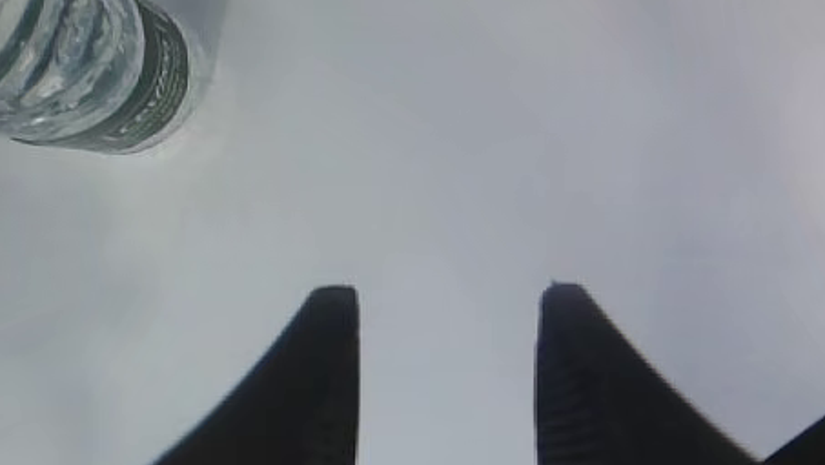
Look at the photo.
**Question:** How much do the fingers need to go left or right to get in line with the bottle? (in cm) Answer in a sentence.
**Answer:** To line the gripper up with the bottle, it needs to move 11.0 cm left.

**Question:** Does the TCP fall short of the bottle after 20 cm along its heading? Return a boolean.
**Answer:** false

**Question:** Find how much the bottle is above or below the end effector axis, per the wrist camera. (in cm) Answer in a sentence.
**Answer:** In the gripper's frame, the bottle sits relative to its pointing line, up or down, at 1.3 cm up.

